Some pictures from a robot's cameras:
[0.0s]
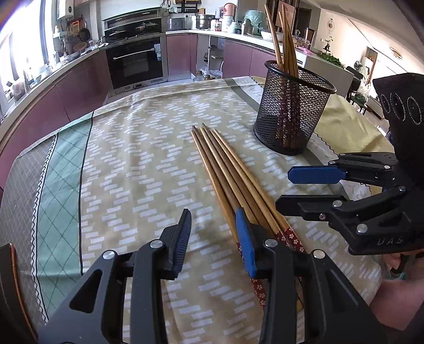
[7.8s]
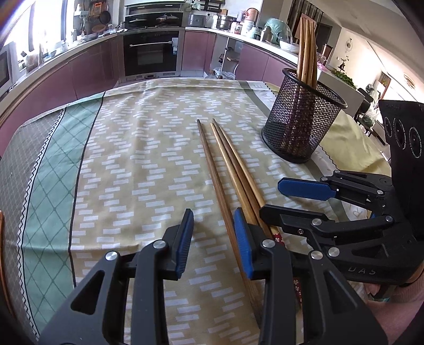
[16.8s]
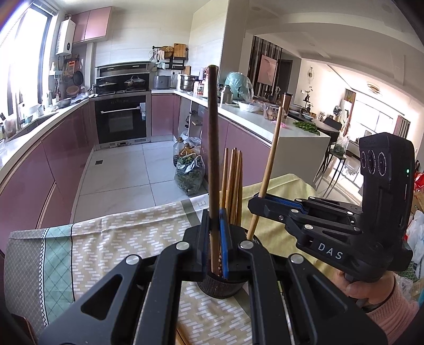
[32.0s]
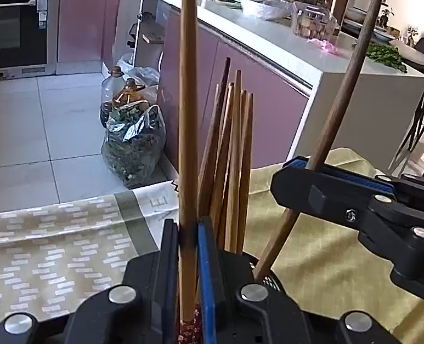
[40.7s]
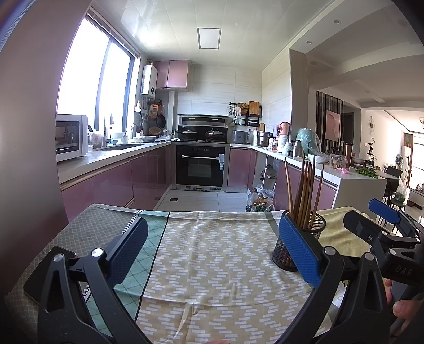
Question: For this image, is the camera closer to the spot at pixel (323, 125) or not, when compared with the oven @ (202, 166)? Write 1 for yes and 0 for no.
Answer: 0

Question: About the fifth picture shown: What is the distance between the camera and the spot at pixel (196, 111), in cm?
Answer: 287.6

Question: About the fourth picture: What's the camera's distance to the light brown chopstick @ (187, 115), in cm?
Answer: 11.6

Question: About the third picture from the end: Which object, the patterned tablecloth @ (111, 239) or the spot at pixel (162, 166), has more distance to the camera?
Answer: spot at pixel (162, 166)

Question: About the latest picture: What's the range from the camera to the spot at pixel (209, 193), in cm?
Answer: 258.3

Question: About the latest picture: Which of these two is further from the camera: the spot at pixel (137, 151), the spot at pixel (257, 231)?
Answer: spot at pixel (137, 151)

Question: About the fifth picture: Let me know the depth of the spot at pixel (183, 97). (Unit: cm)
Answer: 281.3

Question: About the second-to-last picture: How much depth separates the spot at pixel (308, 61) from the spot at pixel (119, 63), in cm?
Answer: 121.0

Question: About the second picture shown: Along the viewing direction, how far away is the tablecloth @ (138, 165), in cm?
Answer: 15.2

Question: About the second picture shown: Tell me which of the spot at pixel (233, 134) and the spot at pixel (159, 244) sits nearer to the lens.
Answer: spot at pixel (159, 244)

